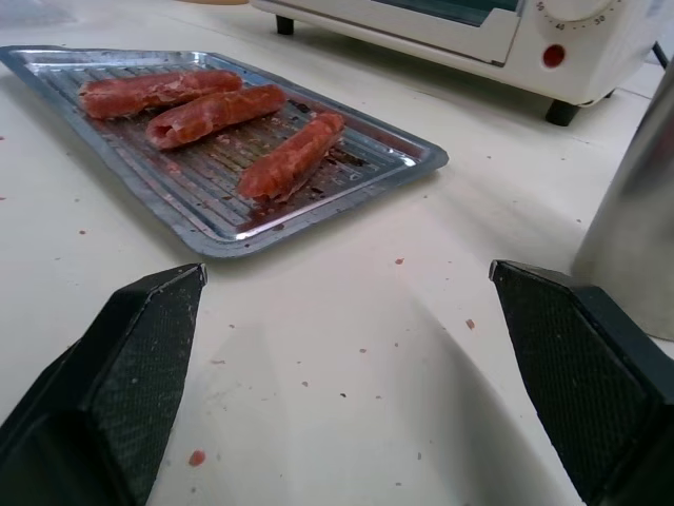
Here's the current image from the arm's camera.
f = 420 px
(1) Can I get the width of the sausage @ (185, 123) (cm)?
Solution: 1.8cm
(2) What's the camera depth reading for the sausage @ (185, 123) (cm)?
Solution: 19.5cm
